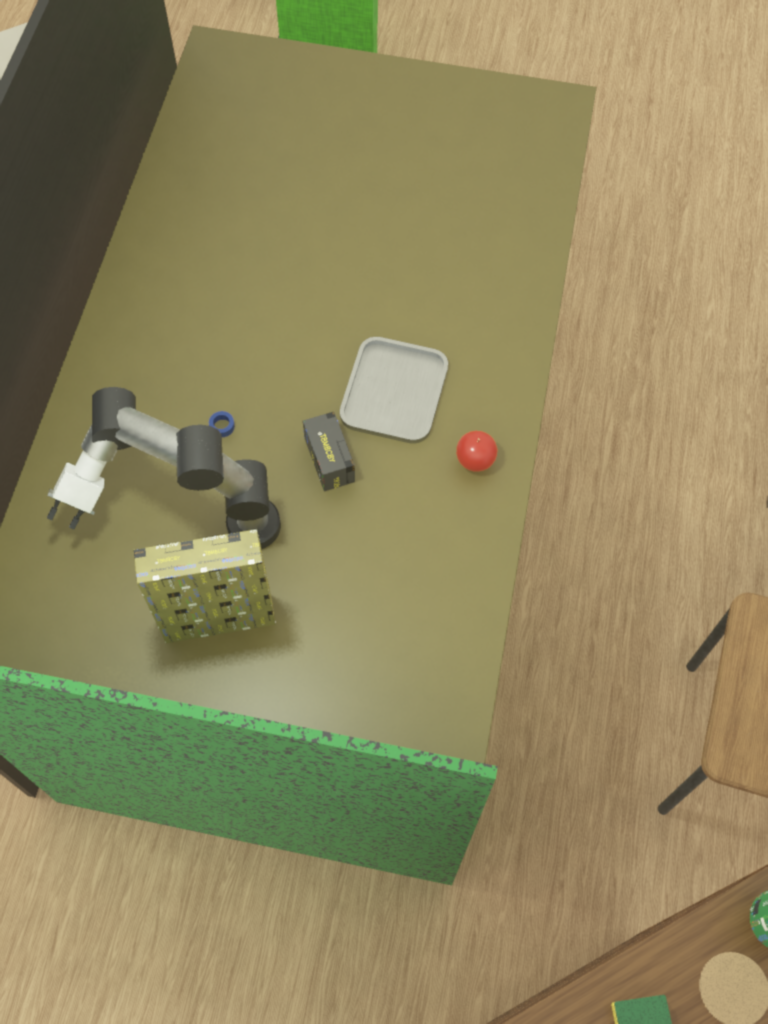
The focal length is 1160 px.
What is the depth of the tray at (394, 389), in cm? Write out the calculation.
True size ≈ 18.0 cm
Edge pixels: (350, 377), (437, 401)
Size in pixels = sqrt((437 - 350)^2 + (401 - 377)^2) = 90 px
Distance = focal length * true size / size in pixels = 1160 * 18.0 / 90 = 232.0 cm
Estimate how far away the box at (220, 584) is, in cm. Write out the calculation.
True size ≈ 19.7 cm
Edge pixels: (144, 597), (266, 577)
Size in pixels = sqrt((266 - 144)^2 + (597 - 577)^2) = 124 px
Distance = focal length * true size / size in pixels = 1160 * 19.7 / 124 = 184.3 cm
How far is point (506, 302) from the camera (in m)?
2.39
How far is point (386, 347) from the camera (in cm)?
233.9
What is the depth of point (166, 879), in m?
2.75
